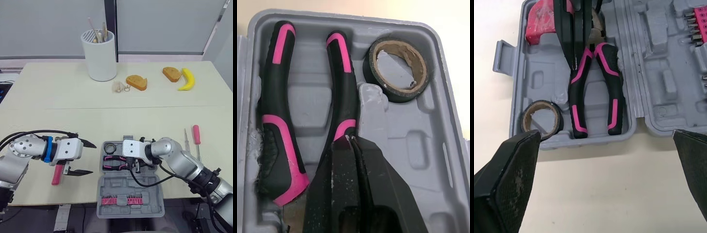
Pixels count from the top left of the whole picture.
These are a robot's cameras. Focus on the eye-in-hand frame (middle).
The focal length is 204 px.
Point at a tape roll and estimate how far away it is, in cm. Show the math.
Location: (397, 69)
Opposite edges: (370, 47), (422, 91)
Apparent size = sqrt((422 - 370)^2 + (91 - 47)^2) = 68 px
Actual size ≈ 4.2 cm
Distance = focal length * actual size / apparent size = 204 * 4.2 / 68 = 12.6 cm
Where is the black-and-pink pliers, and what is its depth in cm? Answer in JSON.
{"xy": [280, 151], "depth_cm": 9.5}
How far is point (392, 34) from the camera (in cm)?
12.9
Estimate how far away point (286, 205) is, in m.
0.099
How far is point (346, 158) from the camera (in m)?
0.072
